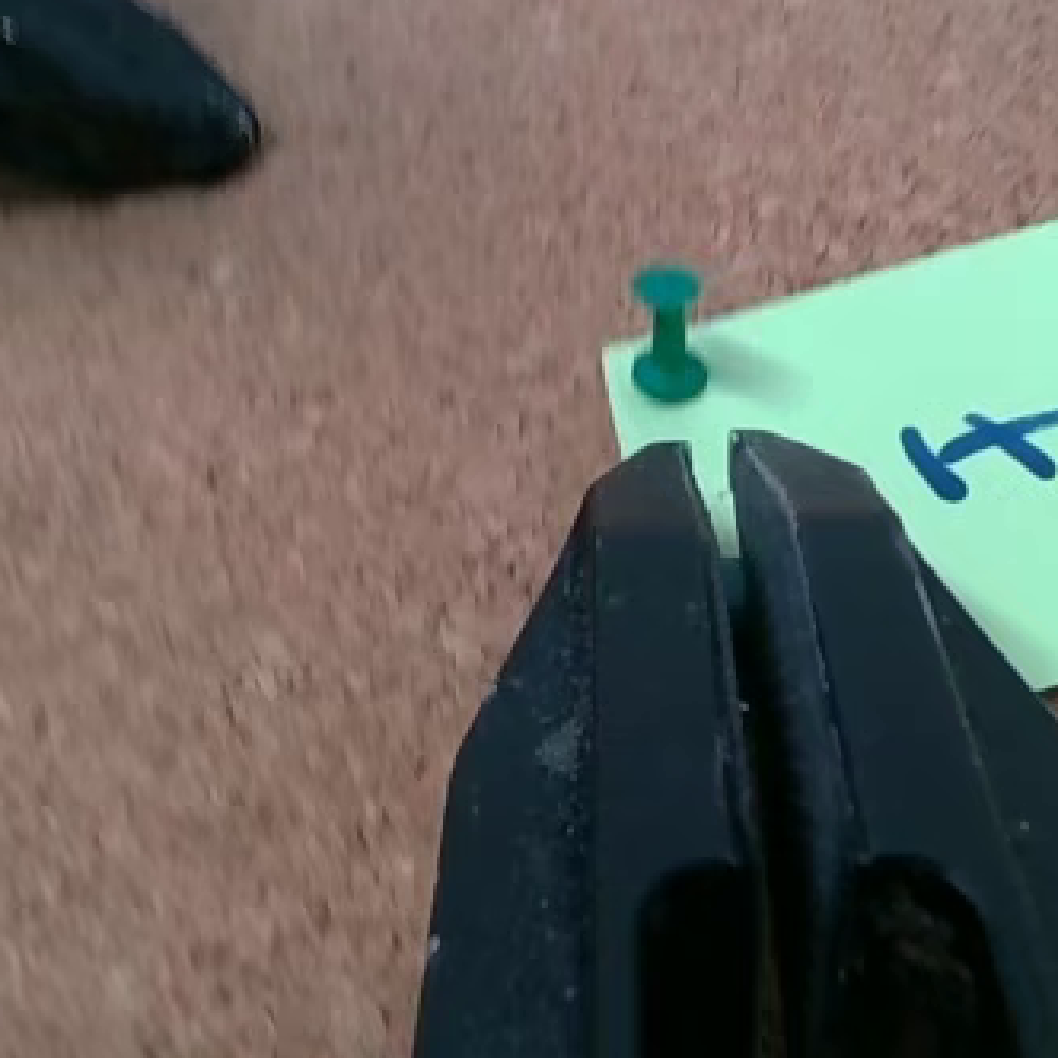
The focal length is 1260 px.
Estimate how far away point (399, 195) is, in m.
0.16
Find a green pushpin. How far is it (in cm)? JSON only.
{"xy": [667, 371], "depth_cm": 12.6}
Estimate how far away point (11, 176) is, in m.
0.18
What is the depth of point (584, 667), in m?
0.07
